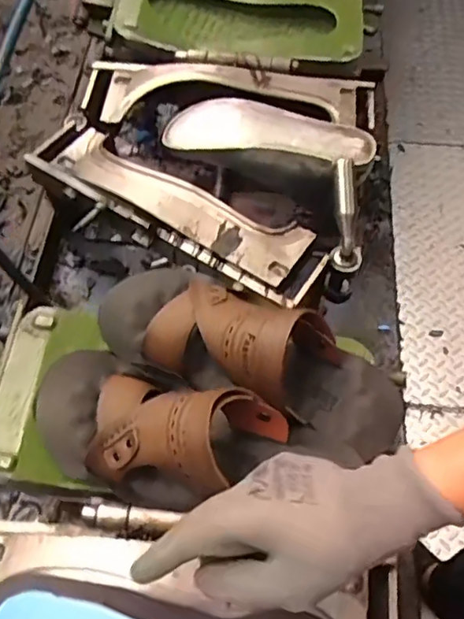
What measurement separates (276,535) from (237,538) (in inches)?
0.91

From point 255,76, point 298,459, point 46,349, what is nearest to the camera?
point 298,459

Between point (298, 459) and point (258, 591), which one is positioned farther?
point (298, 459)

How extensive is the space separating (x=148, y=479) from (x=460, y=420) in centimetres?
110.0

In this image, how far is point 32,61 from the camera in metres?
1.19

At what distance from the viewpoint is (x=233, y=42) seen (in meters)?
0.87

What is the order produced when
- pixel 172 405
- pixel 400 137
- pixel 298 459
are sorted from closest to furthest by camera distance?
pixel 298 459 → pixel 172 405 → pixel 400 137

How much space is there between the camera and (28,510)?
2.034 feet

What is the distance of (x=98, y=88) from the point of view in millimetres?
785

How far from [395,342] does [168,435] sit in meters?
0.40

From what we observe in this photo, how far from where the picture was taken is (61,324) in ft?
1.79

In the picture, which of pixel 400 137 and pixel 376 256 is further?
pixel 400 137

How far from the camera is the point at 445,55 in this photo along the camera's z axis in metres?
2.15

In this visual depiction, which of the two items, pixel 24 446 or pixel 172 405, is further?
pixel 24 446

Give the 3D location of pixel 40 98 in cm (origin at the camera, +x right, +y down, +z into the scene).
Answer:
(-35.8, -39.3, 112.8)

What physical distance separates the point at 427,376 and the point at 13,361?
114.8 cm

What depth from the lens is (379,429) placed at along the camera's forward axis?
48.4cm

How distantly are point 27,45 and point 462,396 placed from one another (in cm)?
125.1

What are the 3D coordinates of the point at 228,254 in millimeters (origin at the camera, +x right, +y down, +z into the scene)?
(-4, -57, 618)

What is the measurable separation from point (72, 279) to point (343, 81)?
0.45 meters

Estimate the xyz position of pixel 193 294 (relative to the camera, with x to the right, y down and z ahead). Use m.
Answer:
(-0.033, -0.012, 0.502)

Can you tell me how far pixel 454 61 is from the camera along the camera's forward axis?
7.012 feet

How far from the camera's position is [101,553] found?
44.2 centimetres
